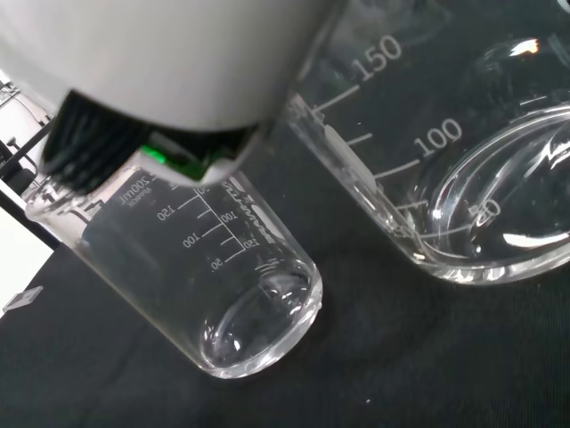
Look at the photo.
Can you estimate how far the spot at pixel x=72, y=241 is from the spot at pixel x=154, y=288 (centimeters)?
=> 4.1 centimeters
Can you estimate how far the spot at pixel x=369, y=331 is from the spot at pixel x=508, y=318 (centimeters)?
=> 4.7 centimeters
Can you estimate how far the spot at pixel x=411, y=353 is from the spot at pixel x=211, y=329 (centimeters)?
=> 9.7 centimeters
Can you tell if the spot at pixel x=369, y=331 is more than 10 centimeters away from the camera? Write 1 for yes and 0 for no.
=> 1
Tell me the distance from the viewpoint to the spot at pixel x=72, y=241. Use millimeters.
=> 180 millimeters
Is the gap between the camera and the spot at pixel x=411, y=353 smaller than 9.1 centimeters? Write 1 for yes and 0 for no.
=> 0
